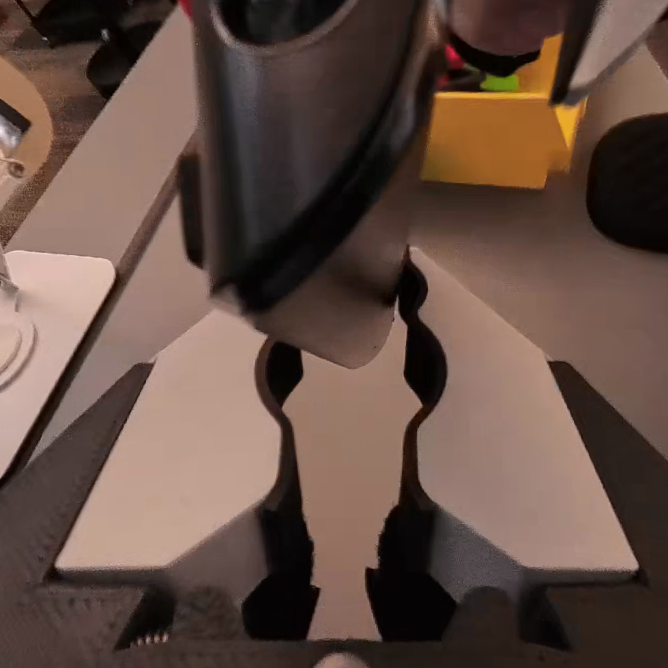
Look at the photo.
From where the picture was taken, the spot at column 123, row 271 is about 0.524 m away.
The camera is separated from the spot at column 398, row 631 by 0.313 m.
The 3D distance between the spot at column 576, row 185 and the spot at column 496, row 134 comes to 0.089 m.
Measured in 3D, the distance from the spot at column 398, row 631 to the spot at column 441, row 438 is 0.276 m.
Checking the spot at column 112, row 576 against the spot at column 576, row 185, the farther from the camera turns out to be the spot at column 576, row 185.
